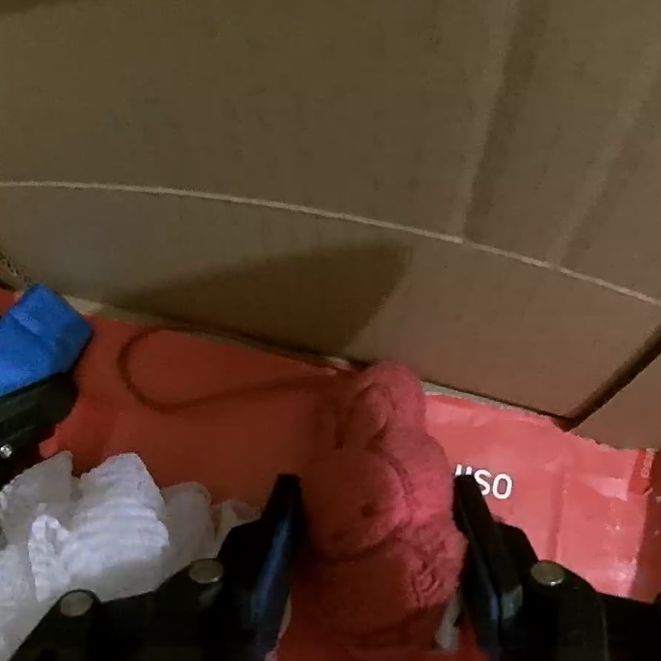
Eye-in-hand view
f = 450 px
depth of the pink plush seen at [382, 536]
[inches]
Approximately 3.5 in
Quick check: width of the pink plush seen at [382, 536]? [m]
Approximately 0.033 m
